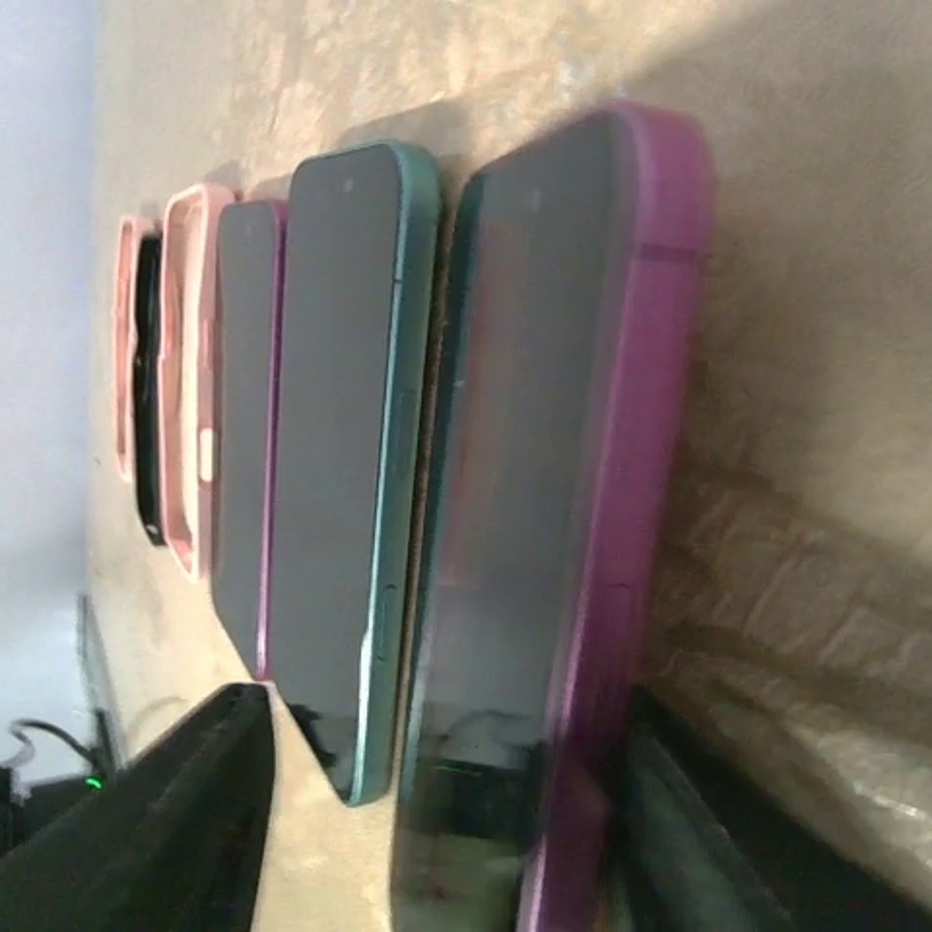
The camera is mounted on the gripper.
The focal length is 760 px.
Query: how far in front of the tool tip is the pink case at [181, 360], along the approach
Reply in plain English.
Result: The gripper's remaining advance to be level with the pink case at [181, 360] is 25.4 cm.
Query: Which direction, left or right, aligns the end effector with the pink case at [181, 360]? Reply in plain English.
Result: Measured against the claw, the pink case at [181, 360] lies left.
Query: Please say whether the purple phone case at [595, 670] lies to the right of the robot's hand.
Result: Yes
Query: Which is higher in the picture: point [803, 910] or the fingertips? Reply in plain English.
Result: The fingertips are higher in the picture.
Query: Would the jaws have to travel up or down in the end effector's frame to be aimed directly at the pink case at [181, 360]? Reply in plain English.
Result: To aim directly at the pink case at [181, 360], the end effector must shift, in its own frame, down.
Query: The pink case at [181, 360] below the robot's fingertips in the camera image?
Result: No.
